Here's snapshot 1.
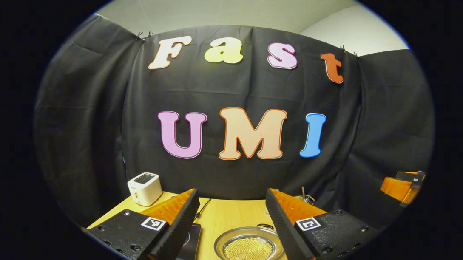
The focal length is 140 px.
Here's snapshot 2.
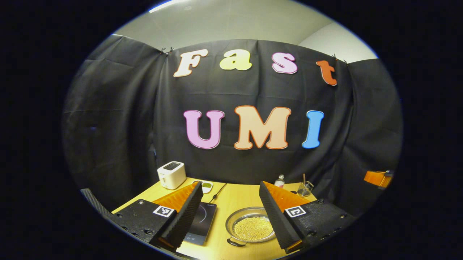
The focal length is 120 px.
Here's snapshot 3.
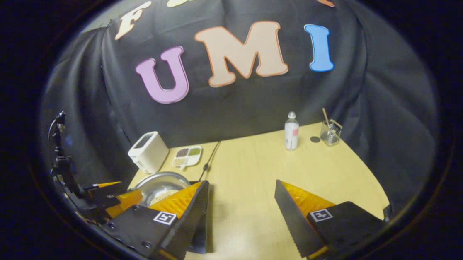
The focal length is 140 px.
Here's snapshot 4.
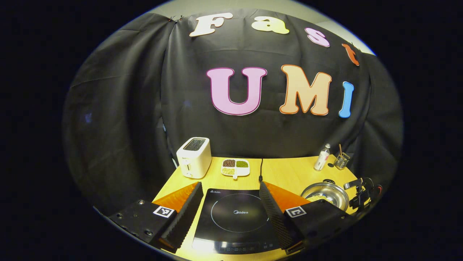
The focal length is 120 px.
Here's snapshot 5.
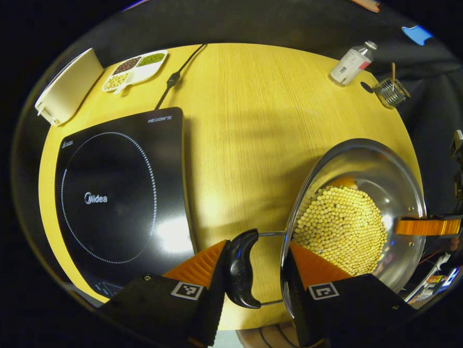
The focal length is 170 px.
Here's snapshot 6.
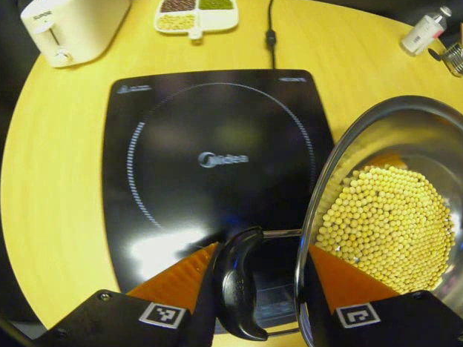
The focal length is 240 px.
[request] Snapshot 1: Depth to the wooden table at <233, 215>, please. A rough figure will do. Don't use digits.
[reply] twenty-three inches
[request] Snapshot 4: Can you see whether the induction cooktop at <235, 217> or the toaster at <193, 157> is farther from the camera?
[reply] the toaster
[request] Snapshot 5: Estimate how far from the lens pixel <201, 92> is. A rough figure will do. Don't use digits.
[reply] eleven inches
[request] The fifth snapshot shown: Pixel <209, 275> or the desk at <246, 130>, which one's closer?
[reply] pixel <209, 275>
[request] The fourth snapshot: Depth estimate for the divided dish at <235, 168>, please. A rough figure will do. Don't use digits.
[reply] twenty-four inches
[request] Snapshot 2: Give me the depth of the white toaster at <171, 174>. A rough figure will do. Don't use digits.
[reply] twenty-five inches
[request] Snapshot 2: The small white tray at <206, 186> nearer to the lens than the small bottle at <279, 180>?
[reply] no
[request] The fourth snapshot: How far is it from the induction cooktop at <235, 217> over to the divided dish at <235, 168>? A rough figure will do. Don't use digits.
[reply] thirteen inches
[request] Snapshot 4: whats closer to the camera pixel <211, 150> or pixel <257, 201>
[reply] pixel <257, 201>
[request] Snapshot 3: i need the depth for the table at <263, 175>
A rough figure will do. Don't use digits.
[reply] nineteen inches
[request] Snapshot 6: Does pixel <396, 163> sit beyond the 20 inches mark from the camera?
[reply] no
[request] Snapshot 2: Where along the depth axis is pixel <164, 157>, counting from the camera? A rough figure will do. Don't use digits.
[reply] thirty-four inches
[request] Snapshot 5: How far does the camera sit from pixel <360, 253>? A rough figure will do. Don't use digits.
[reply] six inches
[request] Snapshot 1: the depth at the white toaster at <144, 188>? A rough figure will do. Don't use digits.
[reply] twenty-two inches
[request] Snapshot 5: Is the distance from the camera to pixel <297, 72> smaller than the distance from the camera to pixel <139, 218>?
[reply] no
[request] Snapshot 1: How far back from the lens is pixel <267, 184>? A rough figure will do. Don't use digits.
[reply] twenty-eight inches
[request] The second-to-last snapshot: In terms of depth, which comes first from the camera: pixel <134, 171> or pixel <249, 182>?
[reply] pixel <134, 171>
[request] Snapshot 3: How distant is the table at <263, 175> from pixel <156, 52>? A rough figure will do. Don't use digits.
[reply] thirty inches
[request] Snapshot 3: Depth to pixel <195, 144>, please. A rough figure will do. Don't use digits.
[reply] thirty inches
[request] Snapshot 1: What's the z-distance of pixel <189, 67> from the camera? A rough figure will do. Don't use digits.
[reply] twenty-seven inches
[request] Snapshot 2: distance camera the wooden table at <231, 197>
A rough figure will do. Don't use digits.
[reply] twenty-five inches
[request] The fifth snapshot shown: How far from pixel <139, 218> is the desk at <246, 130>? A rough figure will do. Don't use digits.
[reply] eight inches
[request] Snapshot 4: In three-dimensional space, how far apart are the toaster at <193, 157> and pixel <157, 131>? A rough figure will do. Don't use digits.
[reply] sixteen inches
